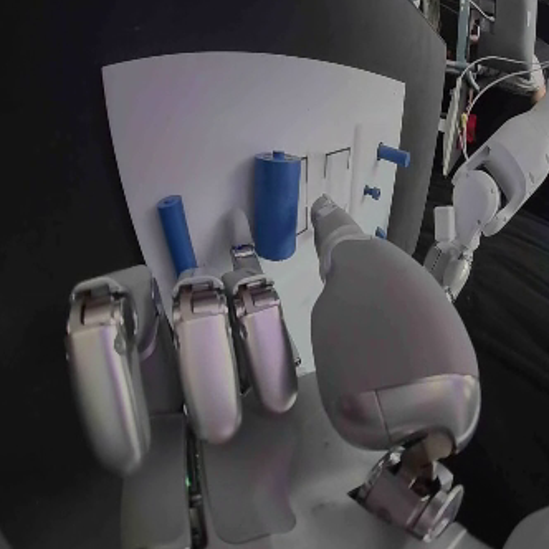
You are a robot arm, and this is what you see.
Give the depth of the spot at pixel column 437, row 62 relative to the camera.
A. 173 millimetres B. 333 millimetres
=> B
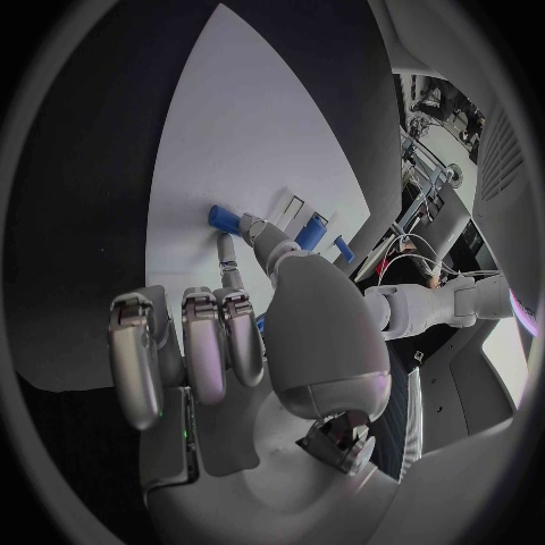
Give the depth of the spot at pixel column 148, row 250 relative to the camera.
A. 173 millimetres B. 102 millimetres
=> B
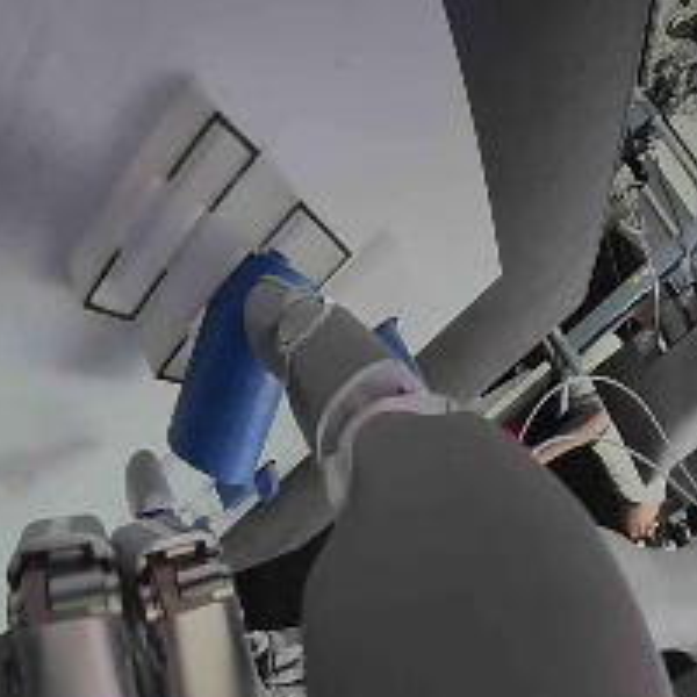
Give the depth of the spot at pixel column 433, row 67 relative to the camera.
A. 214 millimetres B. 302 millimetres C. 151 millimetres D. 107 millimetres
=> C
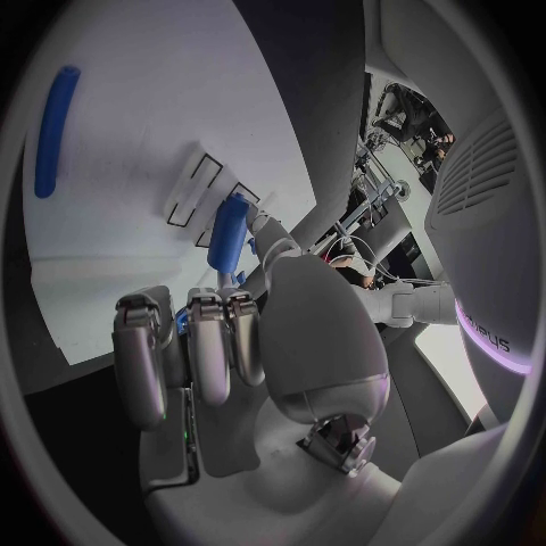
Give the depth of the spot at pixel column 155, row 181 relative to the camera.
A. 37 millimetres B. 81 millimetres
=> B
